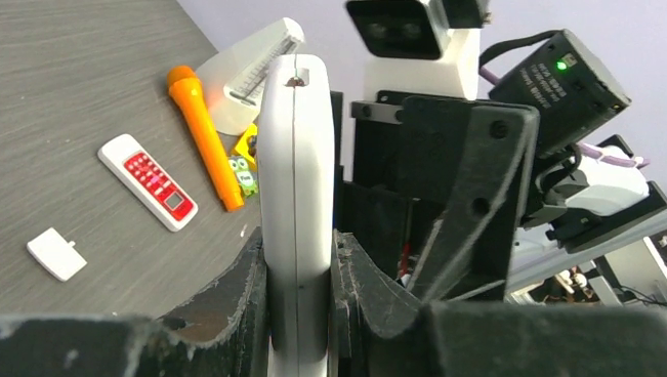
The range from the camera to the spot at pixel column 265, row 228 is 10.3 centimetres.
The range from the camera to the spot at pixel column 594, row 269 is 94.6 centimetres.
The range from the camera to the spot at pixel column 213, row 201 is 62.4 centimetres.
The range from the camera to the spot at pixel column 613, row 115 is 24.0 centimetres.
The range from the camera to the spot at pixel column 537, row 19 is 72.8 centimetres.
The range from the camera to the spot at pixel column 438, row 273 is 17.7 centimetres.
